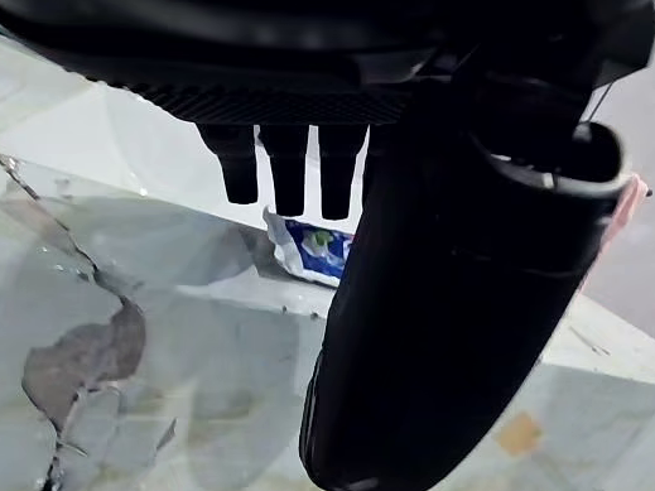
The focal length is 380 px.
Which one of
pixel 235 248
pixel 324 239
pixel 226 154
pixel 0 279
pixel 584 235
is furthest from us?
pixel 324 239

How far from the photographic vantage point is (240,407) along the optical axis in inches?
6.18

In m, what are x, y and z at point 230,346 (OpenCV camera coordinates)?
(-0.035, 0.037, 0.143)

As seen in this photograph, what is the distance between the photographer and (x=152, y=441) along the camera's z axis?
0.495 ft

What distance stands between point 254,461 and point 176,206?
0.384ft

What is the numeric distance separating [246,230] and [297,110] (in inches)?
4.39

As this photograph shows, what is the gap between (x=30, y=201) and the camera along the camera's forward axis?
13.4 cm

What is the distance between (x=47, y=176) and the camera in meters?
0.155

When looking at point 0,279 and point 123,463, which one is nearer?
point 0,279

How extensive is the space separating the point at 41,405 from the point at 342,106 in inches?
5.29

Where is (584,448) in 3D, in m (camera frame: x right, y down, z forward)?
(0.182, 0.143, 0.269)

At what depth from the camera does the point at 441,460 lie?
61 millimetres

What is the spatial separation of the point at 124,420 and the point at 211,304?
0.178ft

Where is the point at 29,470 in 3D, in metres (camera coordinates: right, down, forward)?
(-0.103, 0.077, 0.140)

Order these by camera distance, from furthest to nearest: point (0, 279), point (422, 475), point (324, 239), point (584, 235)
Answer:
1. point (324, 239)
2. point (0, 279)
3. point (422, 475)
4. point (584, 235)

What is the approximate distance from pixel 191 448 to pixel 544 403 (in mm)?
194

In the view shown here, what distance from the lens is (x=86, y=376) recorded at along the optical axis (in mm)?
131

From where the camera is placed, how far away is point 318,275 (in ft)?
0.546

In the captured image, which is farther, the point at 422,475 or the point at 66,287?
the point at 66,287

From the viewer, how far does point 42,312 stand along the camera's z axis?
118 mm

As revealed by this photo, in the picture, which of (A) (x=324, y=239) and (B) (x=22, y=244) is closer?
(B) (x=22, y=244)

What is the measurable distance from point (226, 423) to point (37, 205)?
0.341 ft

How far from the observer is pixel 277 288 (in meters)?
0.153
